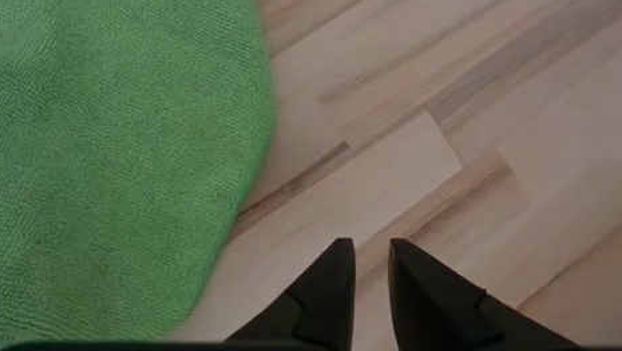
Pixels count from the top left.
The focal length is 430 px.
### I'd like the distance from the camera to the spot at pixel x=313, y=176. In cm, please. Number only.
24.5

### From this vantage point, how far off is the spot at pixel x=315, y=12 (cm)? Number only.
24.4

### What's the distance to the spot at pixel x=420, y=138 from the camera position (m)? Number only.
0.253

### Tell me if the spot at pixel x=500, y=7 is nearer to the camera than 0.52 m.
Yes.

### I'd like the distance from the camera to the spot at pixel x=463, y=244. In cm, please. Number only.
25.7

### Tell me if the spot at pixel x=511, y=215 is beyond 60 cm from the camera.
No.

